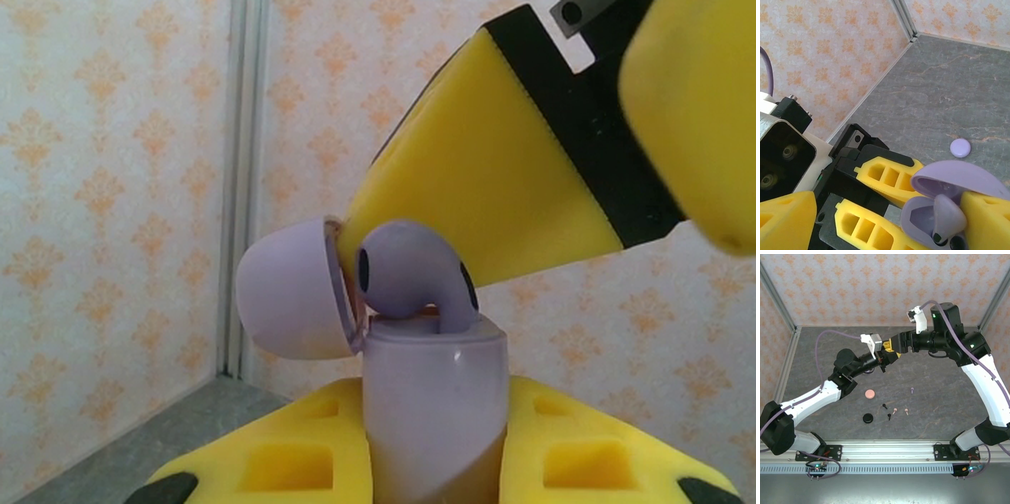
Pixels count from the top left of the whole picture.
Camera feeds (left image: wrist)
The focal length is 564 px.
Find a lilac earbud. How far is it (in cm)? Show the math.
Position in the image: (413, 268)
Endpoints: (357, 257), (473, 289)
Size in the image = sqrt((473 - 357)^2 + (289 - 257)^2) = 120 px
Real size: about 1.7 cm
Distance from the camera = focal length * real size / size in the image = 564 * 1.7 / 120 = 8.0 cm
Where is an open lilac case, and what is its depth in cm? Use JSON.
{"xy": [435, 418], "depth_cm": 6.7}
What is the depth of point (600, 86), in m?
0.13
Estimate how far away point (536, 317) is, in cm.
67.7
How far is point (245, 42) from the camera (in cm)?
73.3
